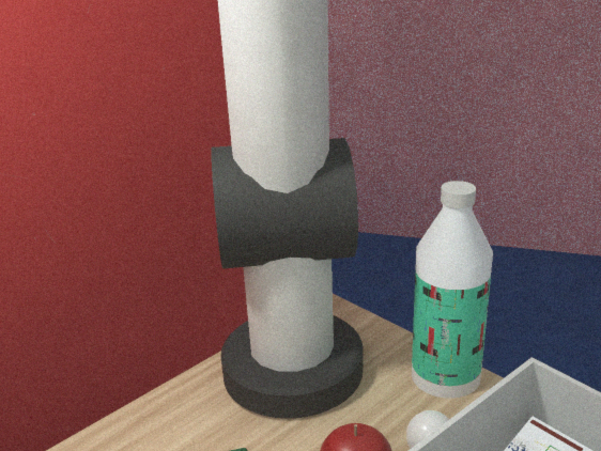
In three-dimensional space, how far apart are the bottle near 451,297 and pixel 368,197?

2.35 m

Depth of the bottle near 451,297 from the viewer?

0.63 m

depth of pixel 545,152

2.66 m

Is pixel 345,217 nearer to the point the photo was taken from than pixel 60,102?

Yes

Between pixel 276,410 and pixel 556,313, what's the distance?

2.01 m

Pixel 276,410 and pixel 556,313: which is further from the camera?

Pixel 556,313

